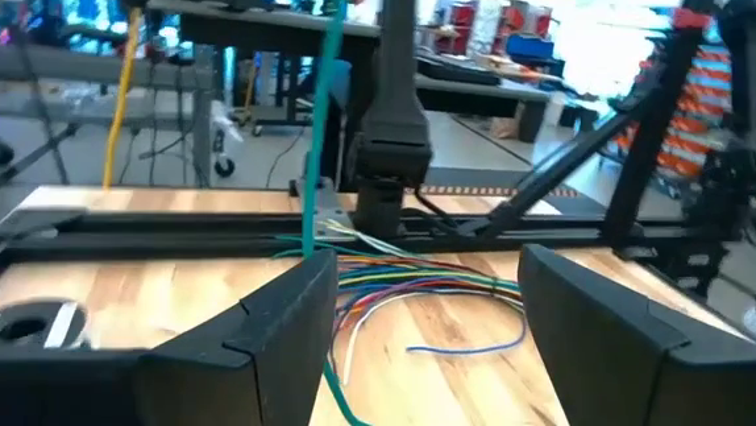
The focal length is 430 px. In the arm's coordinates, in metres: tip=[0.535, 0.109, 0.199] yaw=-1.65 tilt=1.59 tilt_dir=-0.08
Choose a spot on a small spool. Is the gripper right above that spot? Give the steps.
Small spool: at (36, 325)
Spot straight below the gripper: below the image
Error right in the image ≈ -0.237 m
Error up in the image ≈ 0.145 m
Image right, in the arm's axes = (cos(yaw), sin(yaw)) = (cos(-1.65), sin(-1.65)) = (-0.079, -0.997)
Image up, in the arm's axes = (-sin(yaw), cos(yaw)) = (0.997, -0.079)
Move = error right · image right + error up · image up = -0.237 · (-0.079, -0.997) + 0.145 · (0.997, -0.079) = (0.163, 0.225) m
Target = tip + move = (0.535, 0.109) + (0.163, 0.225) = (0.698, 0.334) m
Distance to move = √(0.163² + 0.225²) = 0.278 m
Lined up (within 0.02 m)? 0.278 ≥ 0.02, so no
